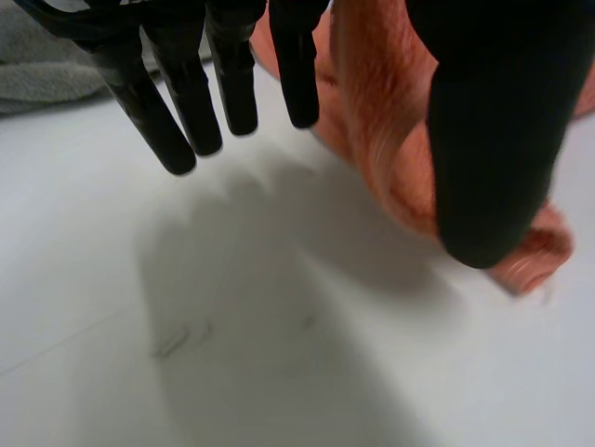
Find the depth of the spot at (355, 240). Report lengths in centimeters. 21 centimeters
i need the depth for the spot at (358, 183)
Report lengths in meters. 0.23 meters
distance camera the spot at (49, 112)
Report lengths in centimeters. 33 centimeters
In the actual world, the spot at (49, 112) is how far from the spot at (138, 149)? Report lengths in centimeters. 13 centimeters
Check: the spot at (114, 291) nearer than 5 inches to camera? No
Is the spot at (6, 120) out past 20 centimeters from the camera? Yes
